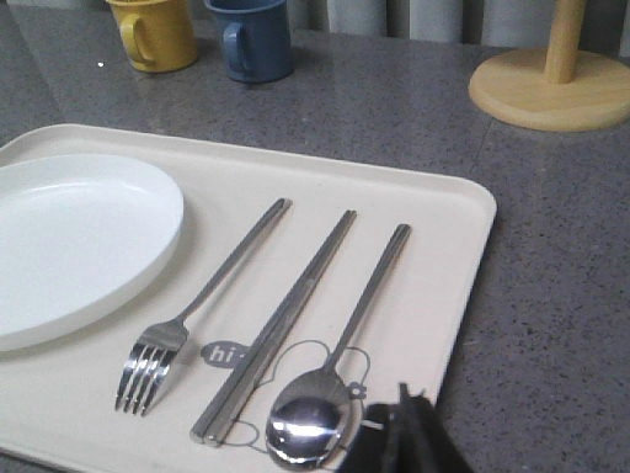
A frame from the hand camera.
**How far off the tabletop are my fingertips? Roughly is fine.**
136 mm

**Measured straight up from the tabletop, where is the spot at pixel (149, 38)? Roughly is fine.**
35 mm

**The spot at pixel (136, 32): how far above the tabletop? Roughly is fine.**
43 mm

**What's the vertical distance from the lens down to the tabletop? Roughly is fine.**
237 mm

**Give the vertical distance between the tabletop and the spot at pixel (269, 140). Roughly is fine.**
0 mm

